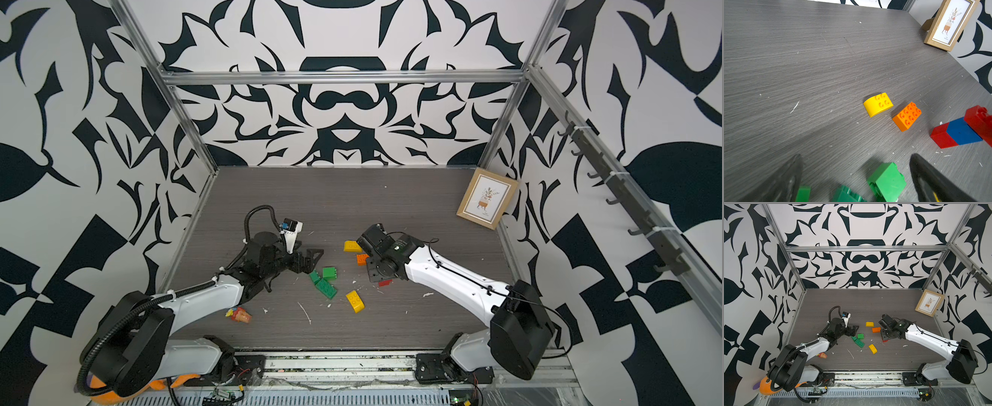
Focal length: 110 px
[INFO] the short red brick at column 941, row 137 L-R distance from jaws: 18.2 centimeters right
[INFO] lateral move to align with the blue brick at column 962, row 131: 19.4 centimeters right
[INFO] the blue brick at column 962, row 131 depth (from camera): 20.1 centimeters
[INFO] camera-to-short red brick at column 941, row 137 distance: 23.6 centimeters
